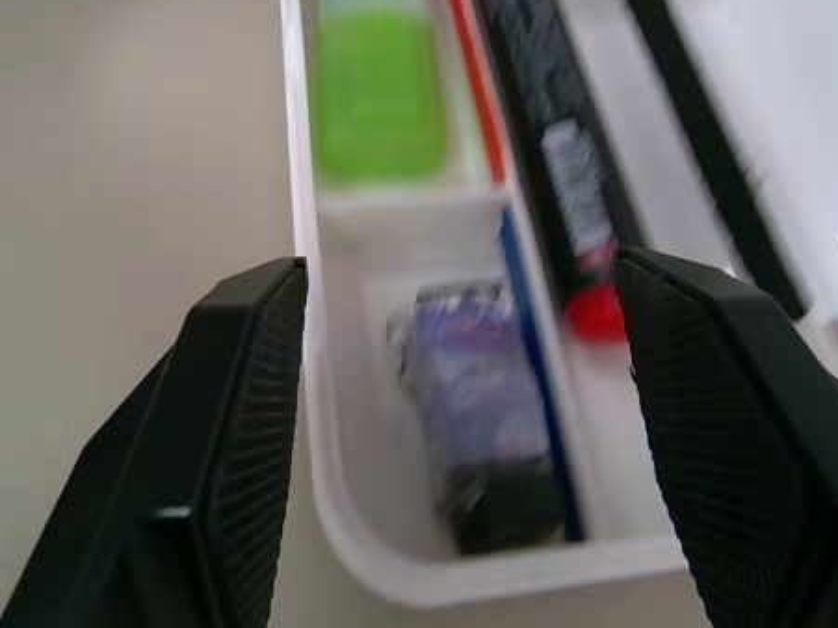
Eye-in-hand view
Input: How long is the purple wrapper near x=472, y=405, as best you can tell? In cm, please.
Output: ~5.0 cm
Input: I'm curious how wide the purple wrapper near x=472, y=405 is. In cm, please.
Output: ~2.3 cm
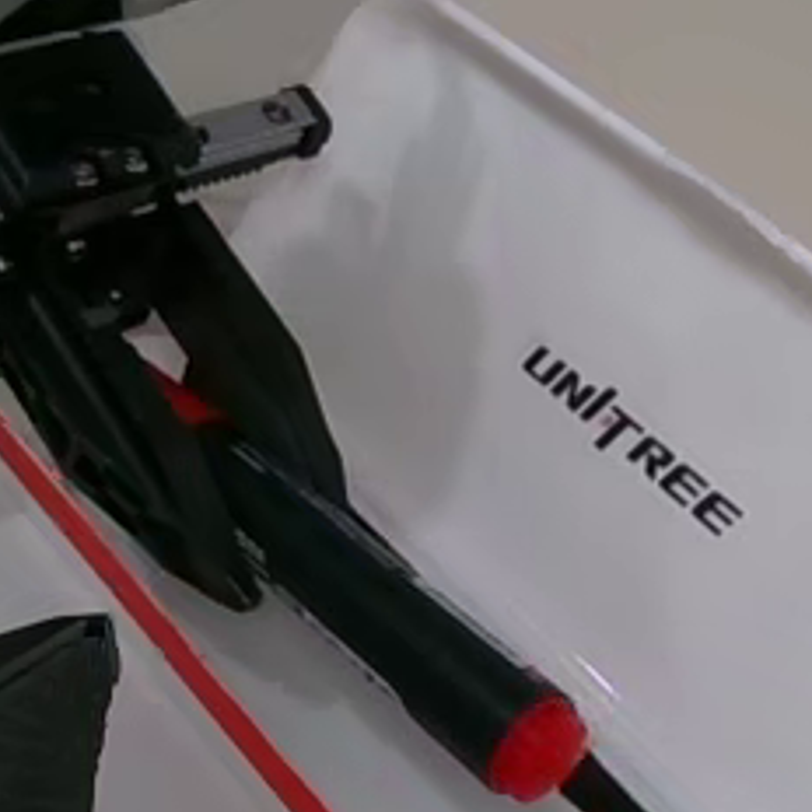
Input: How long is the red marker near x=386, y=621, as best you can tell? In cm, please.
Output: ~9.0 cm
Input: I'm curious how wide the red marker near x=386, y=621 is. In cm, please.
Output: ~1.8 cm
